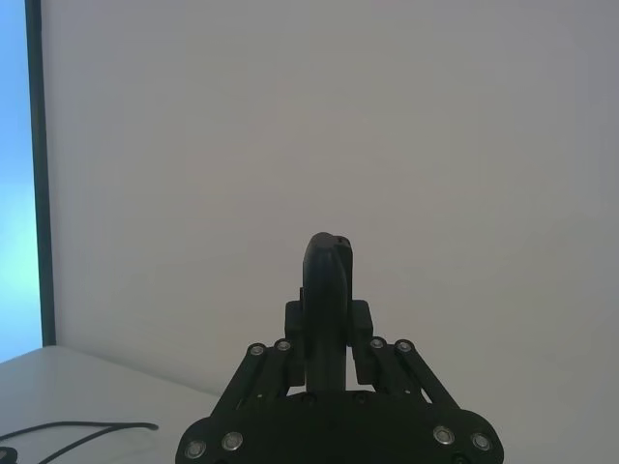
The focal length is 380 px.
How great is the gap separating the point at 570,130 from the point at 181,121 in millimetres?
522

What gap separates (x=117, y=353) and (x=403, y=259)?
54.7 cm

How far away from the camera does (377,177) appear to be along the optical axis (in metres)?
0.501

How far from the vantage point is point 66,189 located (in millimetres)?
687

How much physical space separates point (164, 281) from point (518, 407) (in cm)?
55.7

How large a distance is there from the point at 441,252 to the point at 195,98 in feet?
1.380

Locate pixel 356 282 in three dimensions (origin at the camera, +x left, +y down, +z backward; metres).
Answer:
(-0.063, 0.071, -0.533)

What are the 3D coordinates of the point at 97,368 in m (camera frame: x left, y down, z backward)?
(0.364, 0.233, -0.640)

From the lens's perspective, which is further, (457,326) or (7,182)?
(7,182)

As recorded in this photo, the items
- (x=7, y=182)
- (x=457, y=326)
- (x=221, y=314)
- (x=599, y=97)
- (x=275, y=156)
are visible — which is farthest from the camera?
(x=7, y=182)

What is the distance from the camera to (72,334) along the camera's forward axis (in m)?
0.724

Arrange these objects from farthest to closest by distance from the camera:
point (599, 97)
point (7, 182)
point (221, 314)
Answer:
point (7, 182) → point (221, 314) → point (599, 97)

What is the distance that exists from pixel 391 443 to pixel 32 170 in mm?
828

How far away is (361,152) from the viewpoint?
50.3cm

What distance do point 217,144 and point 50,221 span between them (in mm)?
392

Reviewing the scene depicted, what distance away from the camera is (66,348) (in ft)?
2.311

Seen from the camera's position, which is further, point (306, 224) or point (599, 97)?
point (306, 224)

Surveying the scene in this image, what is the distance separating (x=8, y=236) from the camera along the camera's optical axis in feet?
2.466

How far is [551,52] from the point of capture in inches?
16.39

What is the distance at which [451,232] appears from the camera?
48.2 cm

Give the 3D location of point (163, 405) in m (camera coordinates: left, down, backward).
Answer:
(0.221, 0.260, -0.566)

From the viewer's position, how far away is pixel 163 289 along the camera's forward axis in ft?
2.110

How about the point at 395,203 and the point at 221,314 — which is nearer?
the point at 395,203
